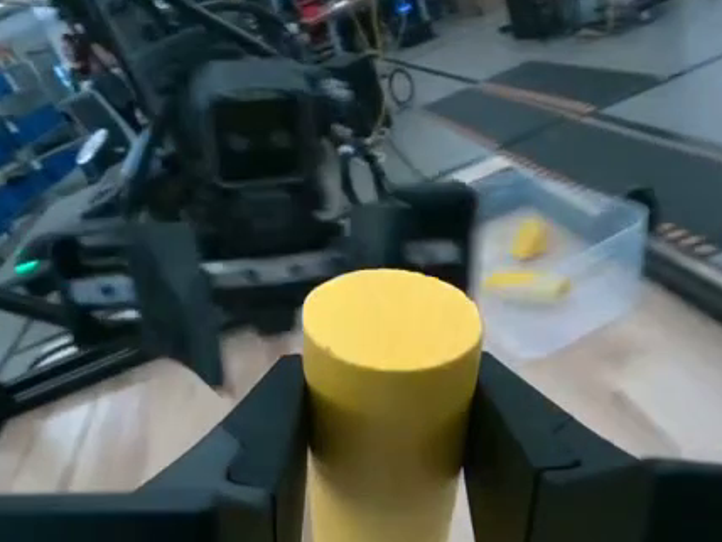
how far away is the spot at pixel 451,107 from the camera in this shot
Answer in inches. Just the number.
181.4
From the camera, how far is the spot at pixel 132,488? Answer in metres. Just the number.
0.486
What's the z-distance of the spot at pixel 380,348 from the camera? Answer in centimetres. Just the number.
8.5
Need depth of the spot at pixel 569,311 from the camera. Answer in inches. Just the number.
18.6
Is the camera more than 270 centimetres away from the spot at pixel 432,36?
yes
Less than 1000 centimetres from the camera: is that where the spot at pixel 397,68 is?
yes
